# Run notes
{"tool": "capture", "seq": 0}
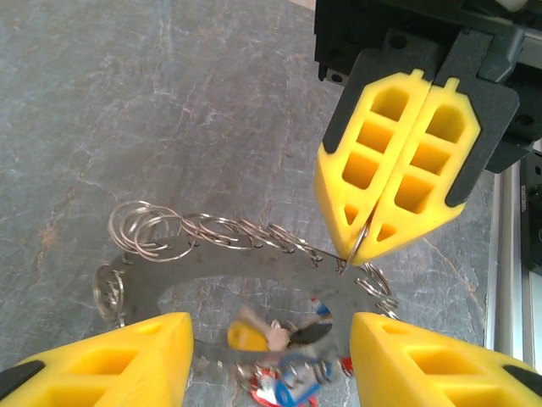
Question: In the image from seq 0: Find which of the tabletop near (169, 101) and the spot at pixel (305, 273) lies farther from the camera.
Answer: The tabletop near (169, 101)

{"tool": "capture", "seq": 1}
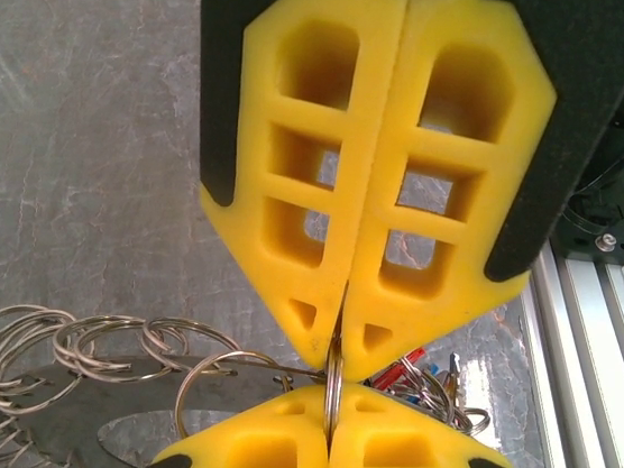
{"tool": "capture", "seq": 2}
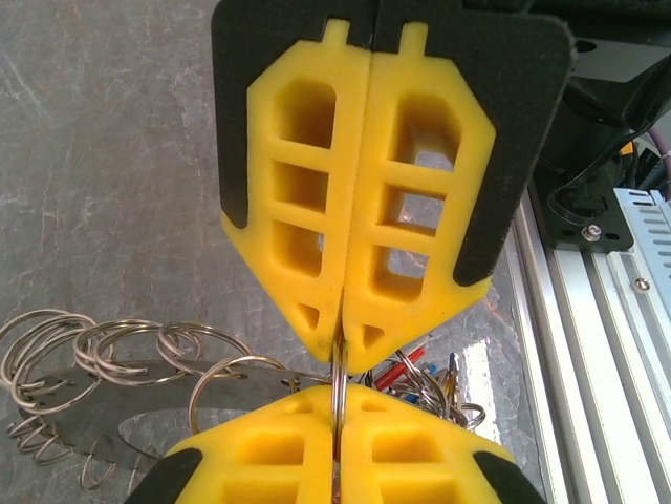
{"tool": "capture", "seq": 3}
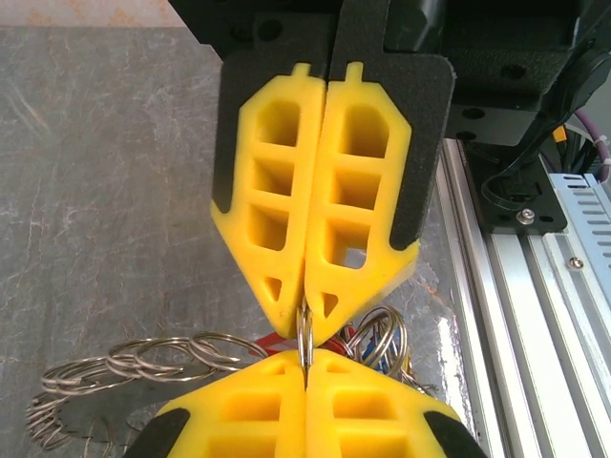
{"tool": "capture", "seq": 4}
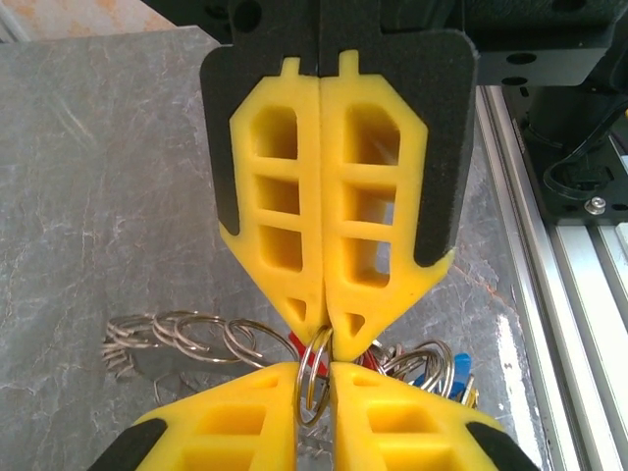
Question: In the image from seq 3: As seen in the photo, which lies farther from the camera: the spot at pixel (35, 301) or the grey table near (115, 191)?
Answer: The grey table near (115, 191)

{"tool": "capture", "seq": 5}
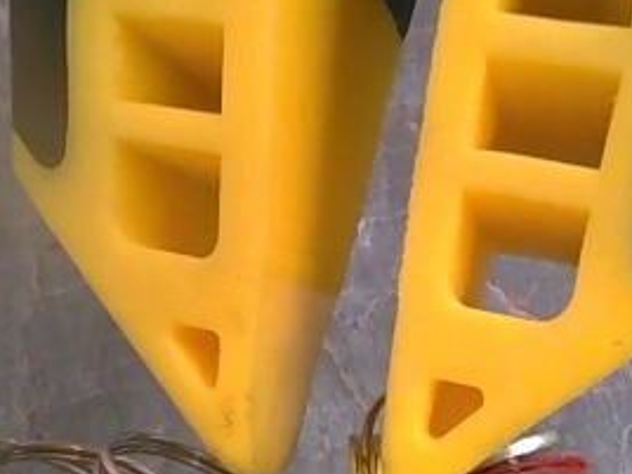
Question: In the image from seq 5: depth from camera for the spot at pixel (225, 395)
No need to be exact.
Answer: 9 cm

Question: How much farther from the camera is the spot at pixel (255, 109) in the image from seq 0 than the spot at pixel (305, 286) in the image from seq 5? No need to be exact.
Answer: 31 cm

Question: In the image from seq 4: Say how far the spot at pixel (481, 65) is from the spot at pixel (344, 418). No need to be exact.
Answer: 9 cm

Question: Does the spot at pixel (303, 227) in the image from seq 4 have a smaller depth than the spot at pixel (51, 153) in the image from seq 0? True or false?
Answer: True

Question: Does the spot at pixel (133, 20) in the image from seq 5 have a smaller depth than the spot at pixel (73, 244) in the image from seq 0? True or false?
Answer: True

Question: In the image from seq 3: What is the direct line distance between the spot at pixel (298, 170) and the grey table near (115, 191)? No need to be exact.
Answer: 32 cm

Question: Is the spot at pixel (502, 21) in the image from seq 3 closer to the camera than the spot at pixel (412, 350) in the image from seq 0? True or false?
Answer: False

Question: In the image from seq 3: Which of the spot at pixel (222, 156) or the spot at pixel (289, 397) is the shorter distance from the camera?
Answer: The spot at pixel (289, 397)

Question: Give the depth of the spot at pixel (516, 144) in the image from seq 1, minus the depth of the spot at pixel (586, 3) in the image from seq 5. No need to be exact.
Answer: -3 cm

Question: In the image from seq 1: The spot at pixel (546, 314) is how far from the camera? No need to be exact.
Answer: 29 cm

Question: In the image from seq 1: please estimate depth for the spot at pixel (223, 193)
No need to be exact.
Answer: 7 cm

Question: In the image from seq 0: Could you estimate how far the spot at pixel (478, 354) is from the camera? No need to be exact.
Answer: 7 cm

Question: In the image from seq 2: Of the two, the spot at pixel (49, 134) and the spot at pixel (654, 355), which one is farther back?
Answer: The spot at pixel (49, 134)

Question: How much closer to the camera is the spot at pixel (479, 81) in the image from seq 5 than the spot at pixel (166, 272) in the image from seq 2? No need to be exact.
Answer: 22 cm

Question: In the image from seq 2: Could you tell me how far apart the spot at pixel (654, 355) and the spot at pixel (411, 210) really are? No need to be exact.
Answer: 20 cm

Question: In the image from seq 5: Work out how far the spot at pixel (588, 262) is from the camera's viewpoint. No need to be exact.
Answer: 7 cm

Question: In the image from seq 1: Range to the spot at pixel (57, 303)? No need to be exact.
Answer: 28 cm

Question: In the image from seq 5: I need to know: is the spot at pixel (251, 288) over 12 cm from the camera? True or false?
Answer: False

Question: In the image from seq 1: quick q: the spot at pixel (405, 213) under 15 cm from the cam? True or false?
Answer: True

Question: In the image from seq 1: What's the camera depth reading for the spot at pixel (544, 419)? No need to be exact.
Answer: 25 cm

